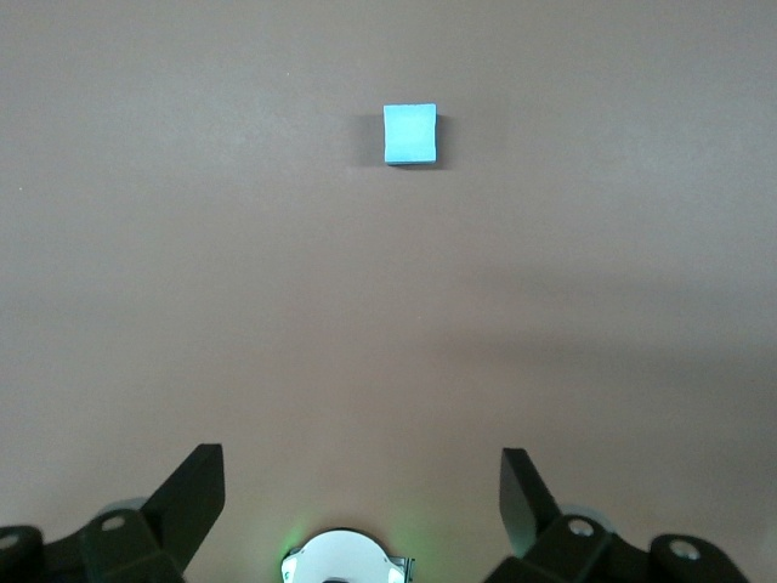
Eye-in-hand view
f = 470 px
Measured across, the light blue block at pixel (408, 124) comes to 2.2 inches.
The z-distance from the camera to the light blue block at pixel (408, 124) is 20.7 inches.
